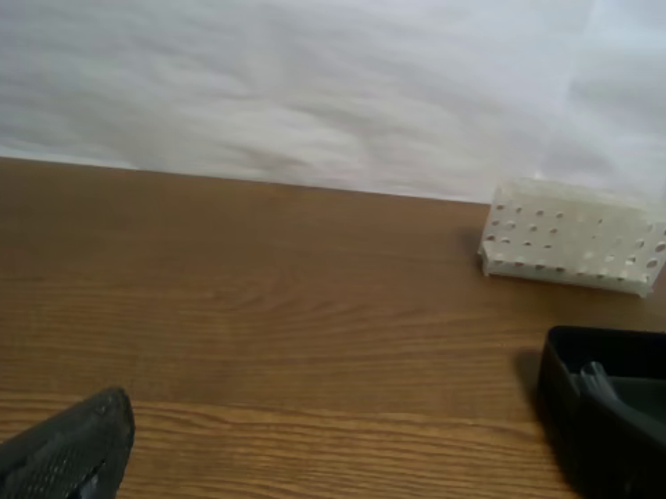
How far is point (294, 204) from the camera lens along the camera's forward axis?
0.581 m

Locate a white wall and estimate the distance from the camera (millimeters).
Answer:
[261,83], 570 millimeters

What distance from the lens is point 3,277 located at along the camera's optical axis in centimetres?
40.5

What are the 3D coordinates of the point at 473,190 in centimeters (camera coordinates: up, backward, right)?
(8.4, -63.2, 20.1)

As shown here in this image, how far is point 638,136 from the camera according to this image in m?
0.584

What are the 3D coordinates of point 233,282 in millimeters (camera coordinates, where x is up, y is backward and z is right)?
(-31, -428, -93)

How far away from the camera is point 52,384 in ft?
1.019

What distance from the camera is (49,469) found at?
7.4 centimetres

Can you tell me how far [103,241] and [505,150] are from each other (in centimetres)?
50.5

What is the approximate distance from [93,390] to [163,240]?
0.201 metres

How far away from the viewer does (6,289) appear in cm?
39.3

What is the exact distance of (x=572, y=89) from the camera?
0.558 m

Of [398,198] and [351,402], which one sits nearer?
[351,402]

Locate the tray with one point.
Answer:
(580,415)

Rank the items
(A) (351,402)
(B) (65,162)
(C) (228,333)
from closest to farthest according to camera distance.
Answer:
(A) (351,402), (C) (228,333), (B) (65,162)

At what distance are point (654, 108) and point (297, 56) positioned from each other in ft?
1.527

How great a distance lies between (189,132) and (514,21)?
1.410ft

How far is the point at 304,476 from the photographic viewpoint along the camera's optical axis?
26.7 cm

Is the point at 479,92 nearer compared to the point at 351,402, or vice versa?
the point at 351,402
